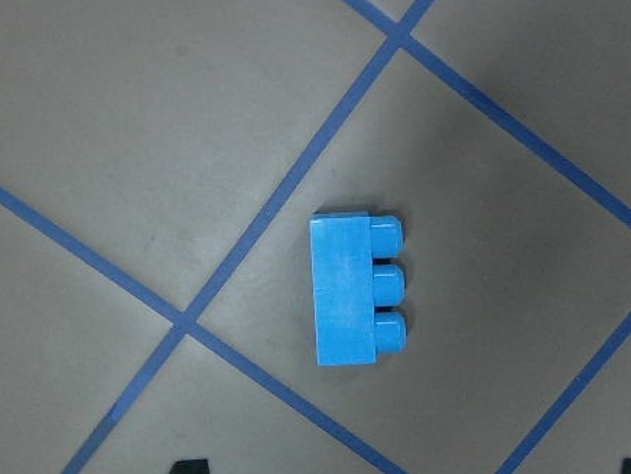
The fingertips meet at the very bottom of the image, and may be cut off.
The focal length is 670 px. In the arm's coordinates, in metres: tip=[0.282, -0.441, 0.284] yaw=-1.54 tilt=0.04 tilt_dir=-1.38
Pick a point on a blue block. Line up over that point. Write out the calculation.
Blue block: at (353, 285)
Spot straight below the gripper: (375, 277)
Error right in the image ~ -0.014 m
Error up in the image ~ -0.005 m
Image right, in the arm's axes = (cos(yaw), sin(yaw)) = (cos(-1.54), sin(-1.54)) = (0.031, -1.000)
Image up, in the arm's axes = (-sin(yaw), cos(yaw)) = (1.000, 0.031)
Move = error right * image right + error up * image up = -0.014 * (0.031, -1.000) + (-0.005) * (1.000, 0.031) = (-0.005, 0.014) m
Target = tip + move = (0.282, -0.441) + (-0.005, 0.014) = (0.277, -0.427) m
Distance to move = sqrt((-0.005)**2 + 0.014**2) = 0.015 m
Lined up before the move (within 0.02 m)? 0.015 < 0.02, so yes
